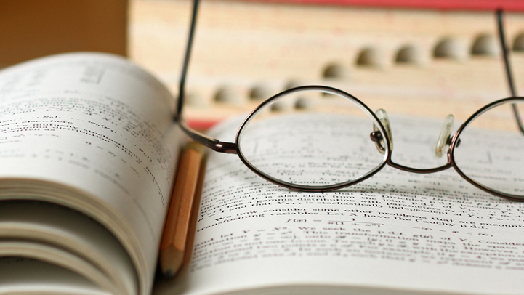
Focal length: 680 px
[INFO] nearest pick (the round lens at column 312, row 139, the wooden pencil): wooden pencil
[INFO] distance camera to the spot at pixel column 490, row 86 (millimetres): 317
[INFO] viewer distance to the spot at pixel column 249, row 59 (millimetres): 322
